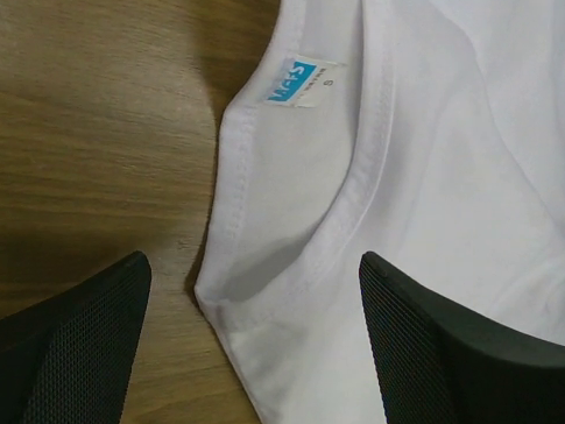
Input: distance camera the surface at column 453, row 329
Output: 3.4 inches
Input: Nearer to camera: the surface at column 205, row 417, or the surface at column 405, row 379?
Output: the surface at column 405, row 379
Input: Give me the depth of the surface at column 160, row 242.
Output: 6.5 inches
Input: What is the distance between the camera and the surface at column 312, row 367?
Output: 8.6 inches
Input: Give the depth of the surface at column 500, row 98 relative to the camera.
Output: 10.8 inches
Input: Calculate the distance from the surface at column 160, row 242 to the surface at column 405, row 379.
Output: 3.9 inches
